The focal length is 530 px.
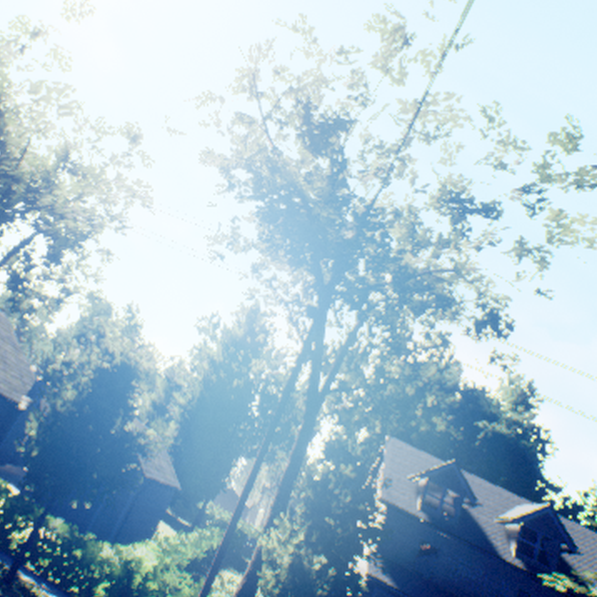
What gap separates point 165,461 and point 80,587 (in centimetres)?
1887

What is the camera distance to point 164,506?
35585mm

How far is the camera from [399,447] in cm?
3776

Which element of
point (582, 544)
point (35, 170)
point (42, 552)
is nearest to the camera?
point (42, 552)

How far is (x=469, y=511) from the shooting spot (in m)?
34.4

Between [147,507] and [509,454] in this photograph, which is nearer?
[147,507]

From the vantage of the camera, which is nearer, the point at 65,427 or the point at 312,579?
the point at 312,579

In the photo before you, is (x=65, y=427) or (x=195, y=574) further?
(x=195, y=574)

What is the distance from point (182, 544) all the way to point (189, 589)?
476 inches

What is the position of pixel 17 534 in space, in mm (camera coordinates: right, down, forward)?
(-10320, 8383, 19982)

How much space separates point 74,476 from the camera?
1528 centimetres

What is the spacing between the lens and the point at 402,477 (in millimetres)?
34860

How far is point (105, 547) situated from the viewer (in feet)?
58.0

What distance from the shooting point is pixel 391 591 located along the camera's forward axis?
102 feet

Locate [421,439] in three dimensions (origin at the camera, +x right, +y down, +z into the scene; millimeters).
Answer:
(14506, 16502, 72527)

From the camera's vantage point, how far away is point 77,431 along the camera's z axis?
15.3m

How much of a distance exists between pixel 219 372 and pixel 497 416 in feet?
112

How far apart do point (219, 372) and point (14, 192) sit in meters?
39.8

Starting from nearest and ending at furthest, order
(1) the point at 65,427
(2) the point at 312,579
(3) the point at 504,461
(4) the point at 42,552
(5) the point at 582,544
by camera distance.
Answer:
(2) the point at 312,579 → (1) the point at 65,427 → (4) the point at 42,552 → (5) the point at 582,544 → (3) the point at 504,461

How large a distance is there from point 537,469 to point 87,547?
70944mm

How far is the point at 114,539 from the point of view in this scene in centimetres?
2705

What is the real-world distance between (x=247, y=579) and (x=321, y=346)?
8730 millimetres

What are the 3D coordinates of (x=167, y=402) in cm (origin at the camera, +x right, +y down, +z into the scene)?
(-1742, 1295, 7101)
